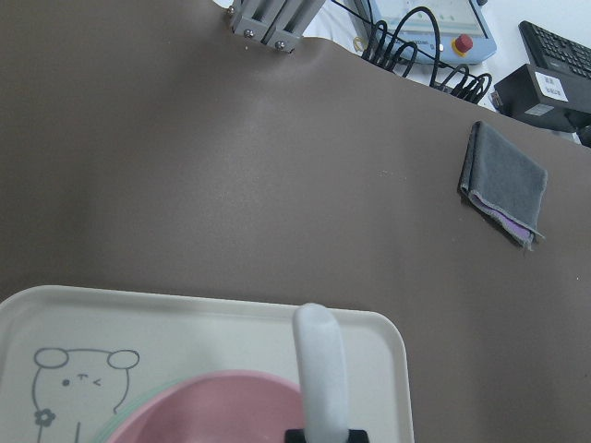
range to pixel (377, 345) - 38.3 cm
line length pixel (577, 293) to pixel (371, 151) - 34.8 cm
deeper of pixel (328, 377) and pixel (423, 264) - pixel (423, 264)
pixel (371, 151) z-depth - 46.7 cm
